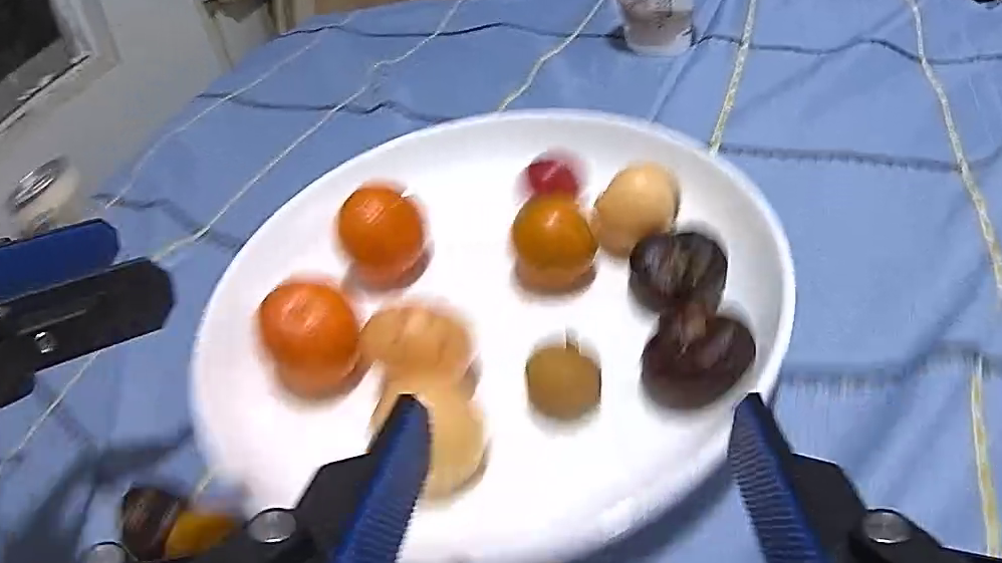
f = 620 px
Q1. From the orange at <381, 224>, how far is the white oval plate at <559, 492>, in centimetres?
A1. 14.3 centimetres.

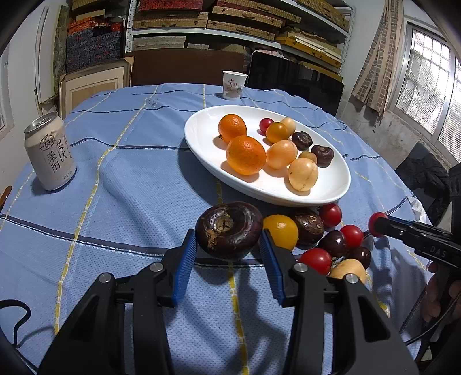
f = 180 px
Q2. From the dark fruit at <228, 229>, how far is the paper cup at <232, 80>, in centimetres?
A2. 45.5 centimetres.

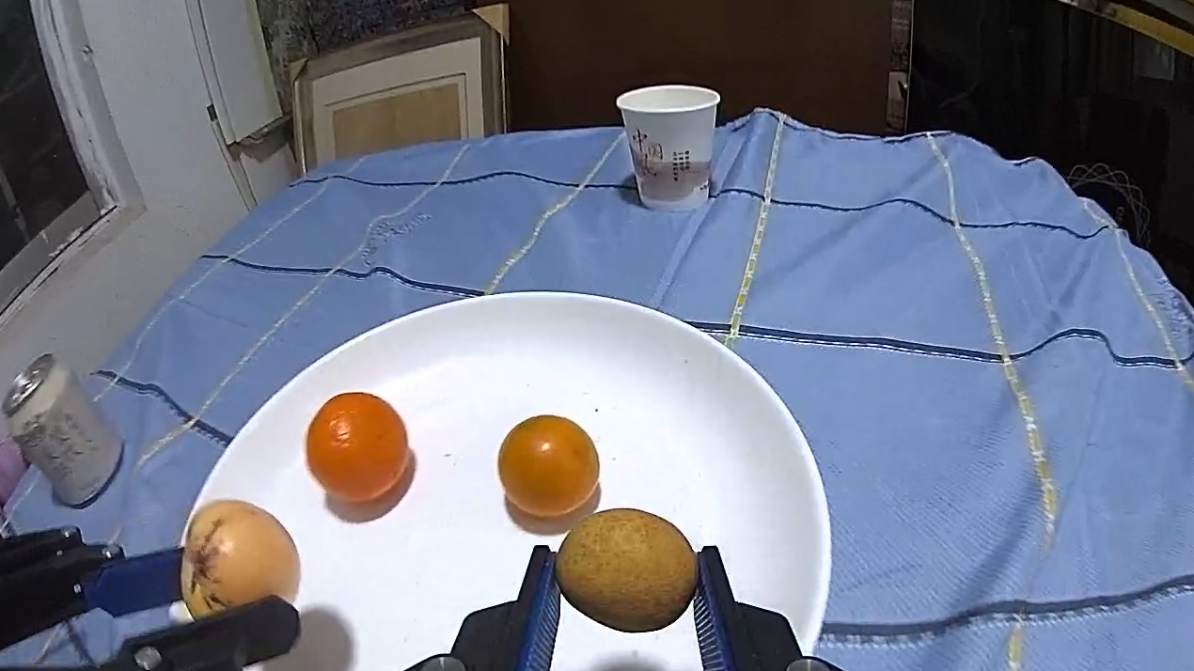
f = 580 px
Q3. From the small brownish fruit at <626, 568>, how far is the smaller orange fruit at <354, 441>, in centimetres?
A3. 15.0 centimetres.

